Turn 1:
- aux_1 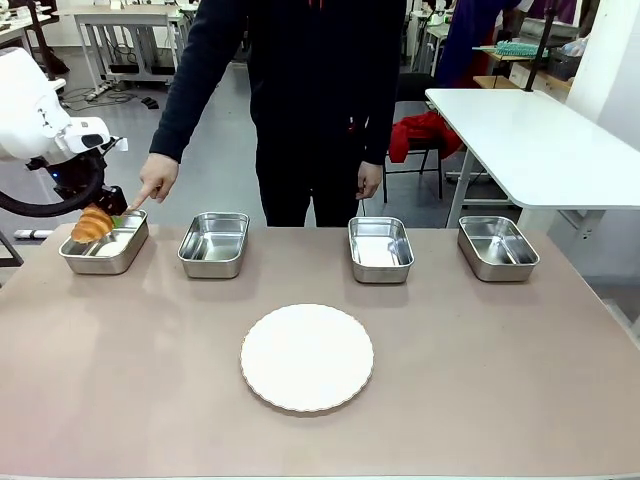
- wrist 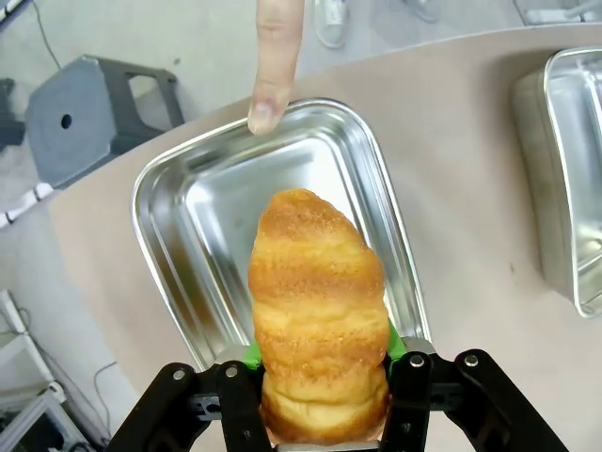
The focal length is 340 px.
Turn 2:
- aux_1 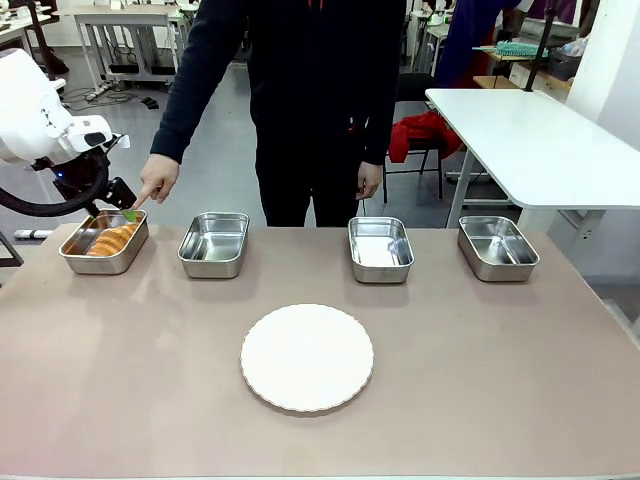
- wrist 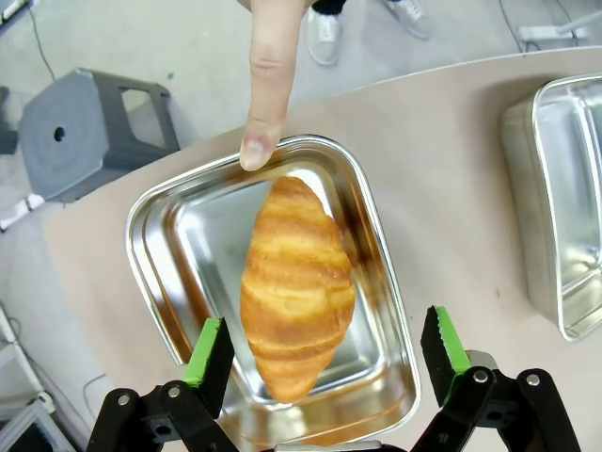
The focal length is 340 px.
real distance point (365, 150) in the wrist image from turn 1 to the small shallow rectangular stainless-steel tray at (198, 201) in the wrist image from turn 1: 0.111 m
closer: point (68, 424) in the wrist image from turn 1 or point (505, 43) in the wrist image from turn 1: point (505, 43) in the wrist image from turn 1
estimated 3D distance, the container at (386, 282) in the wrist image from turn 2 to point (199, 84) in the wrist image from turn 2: 1.101 m
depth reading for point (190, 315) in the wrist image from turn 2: 0.204 m
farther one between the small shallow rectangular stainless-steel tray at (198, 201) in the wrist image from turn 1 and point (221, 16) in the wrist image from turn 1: point (221, 16) in the wrist image from turn 1
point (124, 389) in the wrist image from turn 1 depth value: 1.249 m
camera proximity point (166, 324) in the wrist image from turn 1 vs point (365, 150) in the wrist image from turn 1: point (365, 150) in the wrist image from turn 1
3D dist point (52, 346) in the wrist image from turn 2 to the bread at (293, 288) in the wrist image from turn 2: 1.535 m
